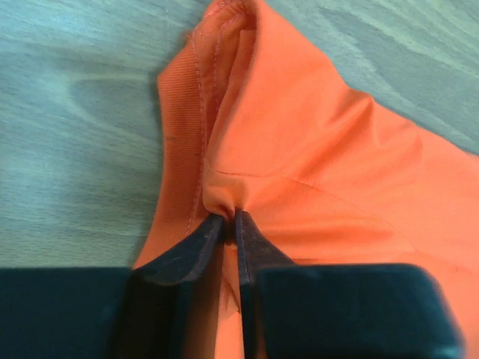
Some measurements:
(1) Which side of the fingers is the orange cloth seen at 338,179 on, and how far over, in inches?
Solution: 2.5 in right
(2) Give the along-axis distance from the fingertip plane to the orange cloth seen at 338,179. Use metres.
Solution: approx. 0.031 m
